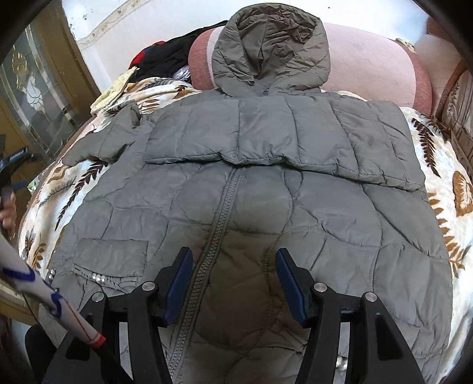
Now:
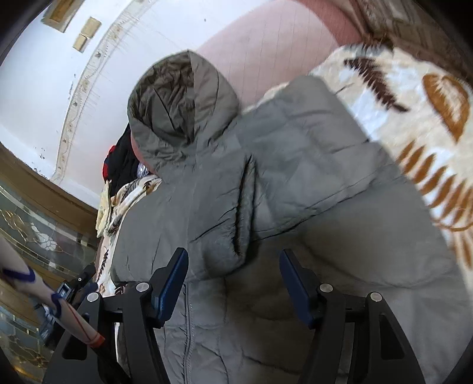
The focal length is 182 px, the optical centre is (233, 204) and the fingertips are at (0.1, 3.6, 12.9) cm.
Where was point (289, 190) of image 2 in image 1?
[373, 157]
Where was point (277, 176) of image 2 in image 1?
[364, 145]
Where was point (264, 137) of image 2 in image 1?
[356, 117]
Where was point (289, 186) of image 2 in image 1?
[373, 156]
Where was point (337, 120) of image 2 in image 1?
[409, 146]
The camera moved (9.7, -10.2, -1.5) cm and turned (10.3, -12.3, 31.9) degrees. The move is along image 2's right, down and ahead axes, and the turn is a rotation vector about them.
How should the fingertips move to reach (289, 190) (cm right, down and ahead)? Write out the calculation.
Match in image 1: (373, 157)
Lens distortion: too large to triangulate
Estimated depth ≈ 15.6 cm
Right of the camera = (x − centre x) × depth / focal length = (289 − 233) × 15.6 / 182 = 4.8 cm
Down from the camera = (y − centre y) × depth / focal length = (190 − 204) × 15.6 / 182 = -1.2 cm
Offset = (right, down, depth) − fingertips = (4.8, -1.2, 15.6) − (0.1, 3.6, 12.9) = (4.7, -4.8, 2.7) cm
Would closing now pinch that exact spot? no
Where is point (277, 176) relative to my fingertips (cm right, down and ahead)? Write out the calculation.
Match in image 1: (364, 145)
Lens distortion: too large to triangulate
Estimated depth ≈ 17.2 cm
Right of the camera = (x − centre x) × depth / focal length = (277 − 233) × 17.2 / 182 = 4.2 cm
Down from the camera = (y − centre y) × depth / focal length = (176 − 204) × 17.2 / 182 = -2.6 cm
Offset = (right, down, depth) − fingertips = (4.2, -2.6, 17.2) − (0.1, 3.6, 12.9) = (4.1, -6.2, 4.3) cm
Would closing now pinch that exact spot? no
